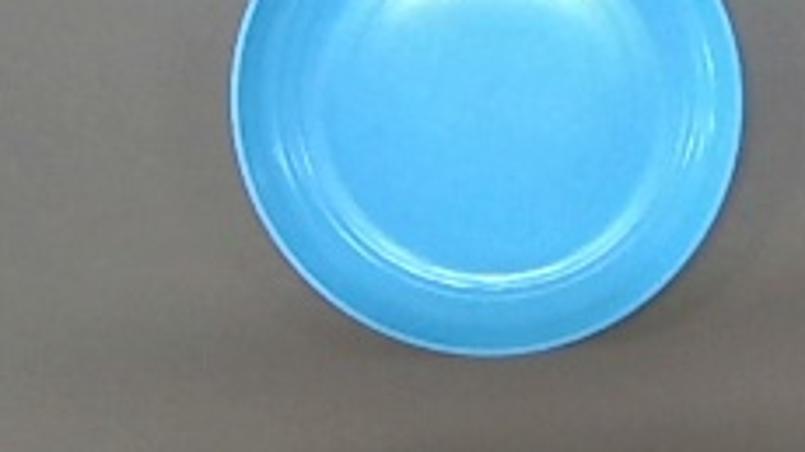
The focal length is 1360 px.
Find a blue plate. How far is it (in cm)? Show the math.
Position in the image: (488, 99)
Edges: (229, 101), (743, 101)
Apparent size = 743 - 229 = 514 px
Physical size ~ 19.9 cm
Distance = focal length * physical size / apparent size = 1360 * 19.9 / 514 = 52.7 cm
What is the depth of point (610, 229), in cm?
54.6
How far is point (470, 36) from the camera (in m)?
0.542
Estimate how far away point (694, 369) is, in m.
0.559
